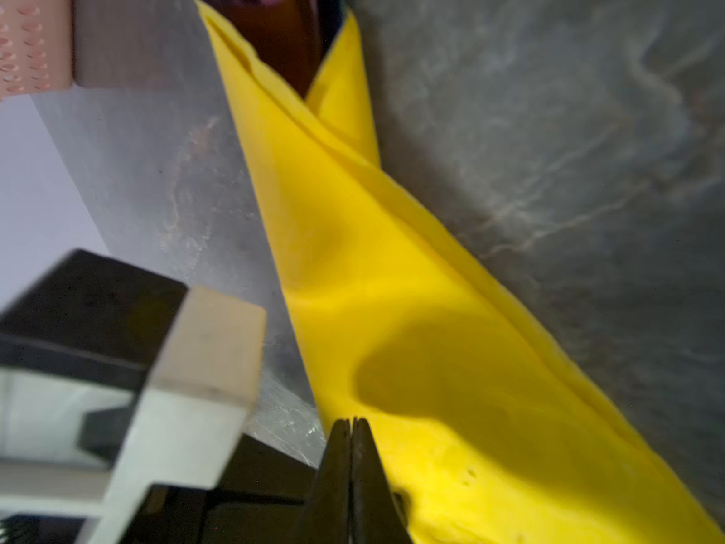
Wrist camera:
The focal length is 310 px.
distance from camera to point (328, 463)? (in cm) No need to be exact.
7 centimeters, roughly.
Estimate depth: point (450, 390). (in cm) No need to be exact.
Maybe 8 centimeters.
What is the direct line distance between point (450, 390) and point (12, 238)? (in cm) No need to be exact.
About 73 centimeters apart.
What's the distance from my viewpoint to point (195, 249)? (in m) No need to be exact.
About 0.20 meters.
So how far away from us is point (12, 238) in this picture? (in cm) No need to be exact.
48 centimeters.
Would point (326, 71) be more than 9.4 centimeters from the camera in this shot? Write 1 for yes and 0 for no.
0
